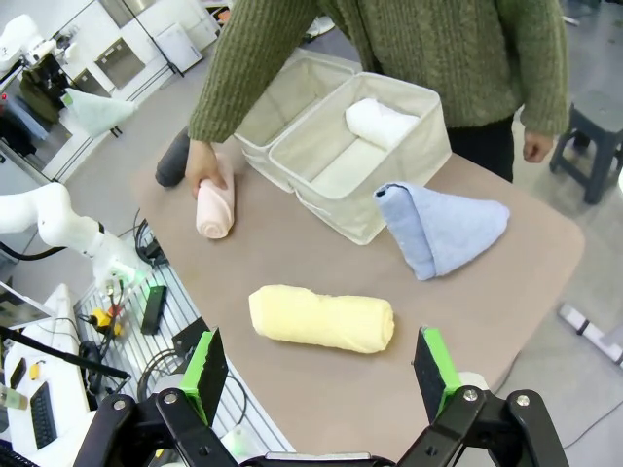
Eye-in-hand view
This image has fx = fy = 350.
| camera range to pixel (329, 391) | 52.7 centimeters |
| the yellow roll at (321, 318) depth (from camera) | 51.7 centimeters |
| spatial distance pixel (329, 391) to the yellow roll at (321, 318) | 12.5 centimeters |
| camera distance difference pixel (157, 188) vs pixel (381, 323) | 53.1 centimeters |
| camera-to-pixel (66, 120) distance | 341.4 centimeters |
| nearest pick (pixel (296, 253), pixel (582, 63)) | Pixel (296, 253) |
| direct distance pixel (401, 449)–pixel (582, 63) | 265.4 centimeters |
